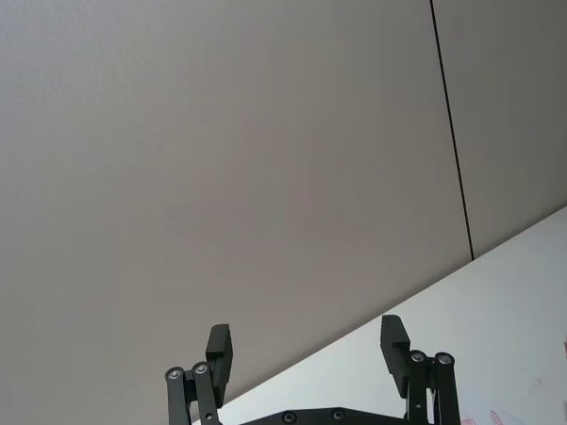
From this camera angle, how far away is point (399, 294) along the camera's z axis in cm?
49.6

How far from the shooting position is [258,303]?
414 mm

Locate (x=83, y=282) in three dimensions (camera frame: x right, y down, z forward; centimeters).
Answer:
(-18.3, 6.4, 34.0)

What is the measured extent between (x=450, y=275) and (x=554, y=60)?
363mm

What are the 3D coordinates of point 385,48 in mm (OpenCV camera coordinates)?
(119, -192, 430)

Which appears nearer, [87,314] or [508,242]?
[87,314]

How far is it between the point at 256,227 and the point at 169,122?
0.452 ft

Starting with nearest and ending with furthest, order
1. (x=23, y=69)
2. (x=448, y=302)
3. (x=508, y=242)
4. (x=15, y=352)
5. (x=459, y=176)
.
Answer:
(x=23, y=69)
(x=15, y=352)
(x=448, y=302)
(x=459, y=176)
(x=508, y=242)

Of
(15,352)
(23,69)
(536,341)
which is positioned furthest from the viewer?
(536,341)

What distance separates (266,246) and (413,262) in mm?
216

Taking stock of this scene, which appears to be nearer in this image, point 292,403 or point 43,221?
point 43,221

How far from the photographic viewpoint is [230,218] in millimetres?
387

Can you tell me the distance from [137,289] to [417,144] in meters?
0.37

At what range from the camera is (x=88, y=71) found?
31.5 cm

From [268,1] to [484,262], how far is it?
0.44 meters

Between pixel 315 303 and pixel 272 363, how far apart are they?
0.277 ft

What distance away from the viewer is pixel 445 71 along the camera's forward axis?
470 millimetres

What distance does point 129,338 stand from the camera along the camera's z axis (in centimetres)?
36.4

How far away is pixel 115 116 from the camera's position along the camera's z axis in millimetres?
329

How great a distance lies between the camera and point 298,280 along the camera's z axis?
43.1 centimetres

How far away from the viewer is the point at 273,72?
38.0cm

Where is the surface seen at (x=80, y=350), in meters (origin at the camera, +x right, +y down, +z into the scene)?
(-0.190, 0.129, 0.347)

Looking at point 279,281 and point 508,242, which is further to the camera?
point 508,242
